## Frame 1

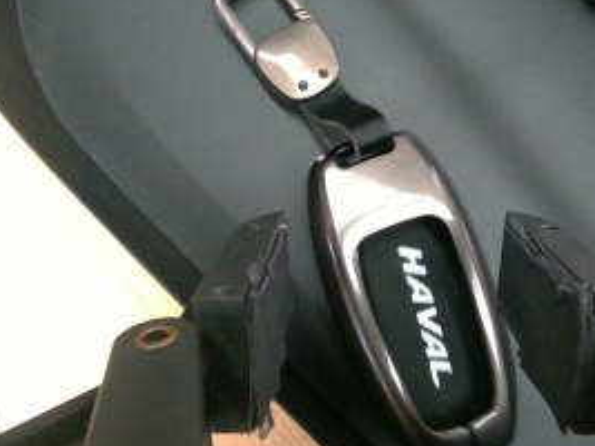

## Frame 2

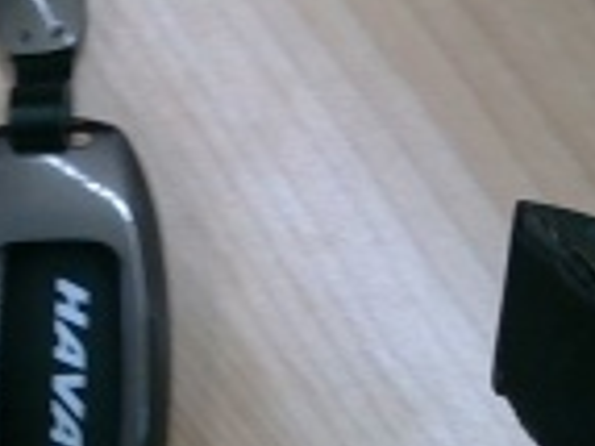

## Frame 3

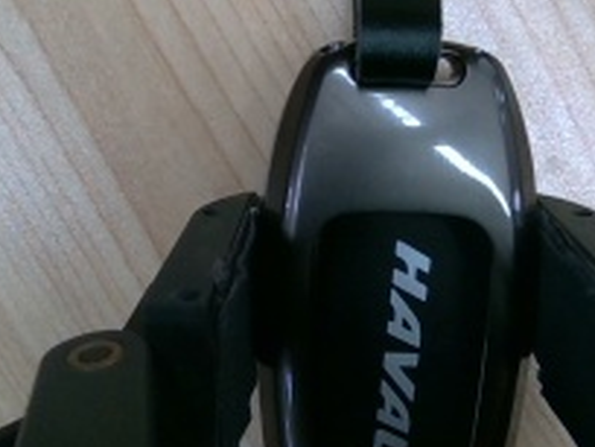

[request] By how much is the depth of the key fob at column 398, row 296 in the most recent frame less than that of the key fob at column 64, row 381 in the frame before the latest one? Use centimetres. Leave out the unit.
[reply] 7.7
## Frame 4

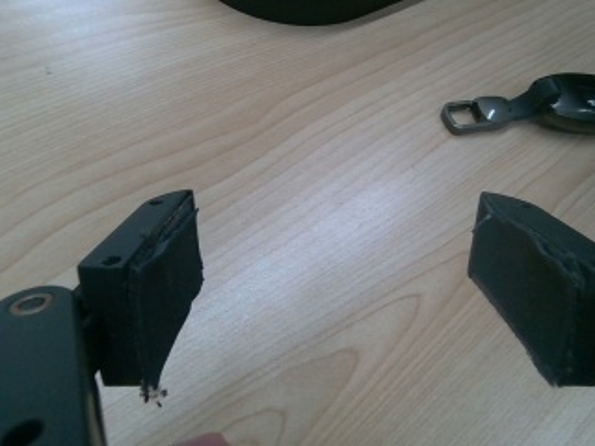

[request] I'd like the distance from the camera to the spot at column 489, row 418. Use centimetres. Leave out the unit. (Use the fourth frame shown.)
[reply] 15.7
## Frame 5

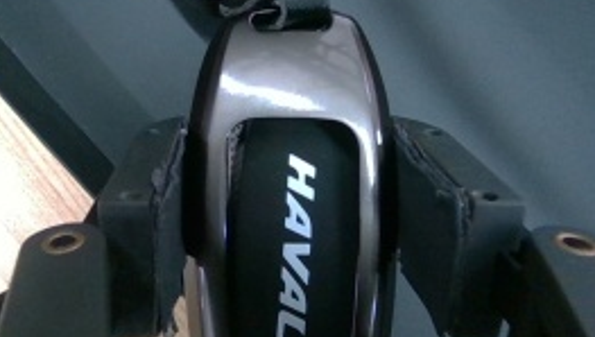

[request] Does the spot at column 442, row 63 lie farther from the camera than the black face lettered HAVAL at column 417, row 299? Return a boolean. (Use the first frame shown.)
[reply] true
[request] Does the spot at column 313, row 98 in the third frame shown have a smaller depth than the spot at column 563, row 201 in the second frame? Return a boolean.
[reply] true
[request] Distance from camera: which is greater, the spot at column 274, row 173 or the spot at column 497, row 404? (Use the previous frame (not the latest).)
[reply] spot at column 274, row 173
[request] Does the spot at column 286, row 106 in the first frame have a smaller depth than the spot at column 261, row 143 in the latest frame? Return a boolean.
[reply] false
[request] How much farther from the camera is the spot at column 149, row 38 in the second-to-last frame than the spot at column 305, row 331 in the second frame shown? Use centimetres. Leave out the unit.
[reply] 5.4
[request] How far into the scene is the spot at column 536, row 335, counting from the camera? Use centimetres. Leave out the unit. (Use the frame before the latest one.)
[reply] 8.1
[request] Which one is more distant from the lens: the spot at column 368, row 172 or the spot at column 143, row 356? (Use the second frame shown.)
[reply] spot at column 368, row 172
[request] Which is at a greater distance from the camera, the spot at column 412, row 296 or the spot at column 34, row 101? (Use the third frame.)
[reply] spot at column 34, row 101
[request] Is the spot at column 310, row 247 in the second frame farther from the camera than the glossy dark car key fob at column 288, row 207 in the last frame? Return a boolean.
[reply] true
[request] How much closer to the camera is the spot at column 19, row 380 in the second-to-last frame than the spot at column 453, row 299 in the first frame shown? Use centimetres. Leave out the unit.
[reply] 4.6
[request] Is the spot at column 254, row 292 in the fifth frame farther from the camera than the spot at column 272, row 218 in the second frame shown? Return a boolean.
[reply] false
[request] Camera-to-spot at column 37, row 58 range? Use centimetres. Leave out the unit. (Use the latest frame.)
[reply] 13.1
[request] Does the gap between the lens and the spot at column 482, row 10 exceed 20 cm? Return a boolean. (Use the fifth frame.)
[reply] false
